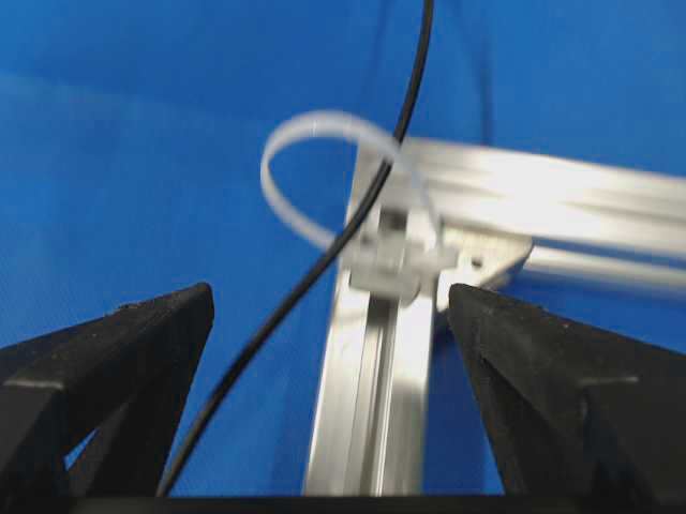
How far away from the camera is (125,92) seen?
0.856 feet

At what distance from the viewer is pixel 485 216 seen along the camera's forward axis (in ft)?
0.690

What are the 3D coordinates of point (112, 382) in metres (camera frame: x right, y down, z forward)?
(-0.033, 0.017, 0.100)

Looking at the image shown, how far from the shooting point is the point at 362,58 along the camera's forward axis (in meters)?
0.279

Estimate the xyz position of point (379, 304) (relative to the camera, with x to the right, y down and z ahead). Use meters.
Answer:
(0.011, 0.011, 0.194)

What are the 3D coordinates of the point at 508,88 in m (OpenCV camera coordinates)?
(0.068, -0.071, 0.277)

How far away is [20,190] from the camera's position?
0.236 meters

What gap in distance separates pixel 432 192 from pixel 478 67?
93mm

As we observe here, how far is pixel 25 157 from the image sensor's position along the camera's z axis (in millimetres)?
242

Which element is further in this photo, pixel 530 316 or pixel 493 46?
pixel 493 46

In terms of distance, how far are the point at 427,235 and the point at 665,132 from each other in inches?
5.09

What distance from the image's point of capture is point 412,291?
192 mm

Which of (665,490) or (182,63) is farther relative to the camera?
(182,63)

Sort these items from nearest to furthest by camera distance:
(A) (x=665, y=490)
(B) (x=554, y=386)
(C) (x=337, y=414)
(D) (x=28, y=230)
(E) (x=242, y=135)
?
(A) (x=665, y=490) → (B) (x=554, y=386) → (C) (x=337, y=414) → (D) (x=28, y=230) → (E) (x=242, y=135)

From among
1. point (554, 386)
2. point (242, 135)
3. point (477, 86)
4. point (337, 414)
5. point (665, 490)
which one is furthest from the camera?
point (477, 86)

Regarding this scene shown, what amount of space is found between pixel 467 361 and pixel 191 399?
0.094m

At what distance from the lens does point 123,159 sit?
0.806ft

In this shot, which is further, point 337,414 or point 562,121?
point 562,121

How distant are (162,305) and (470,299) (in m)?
0.060

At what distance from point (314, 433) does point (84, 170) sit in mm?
131

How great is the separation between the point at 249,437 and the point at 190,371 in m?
0.066

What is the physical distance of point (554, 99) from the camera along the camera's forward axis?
276mm

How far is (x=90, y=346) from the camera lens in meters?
0.107
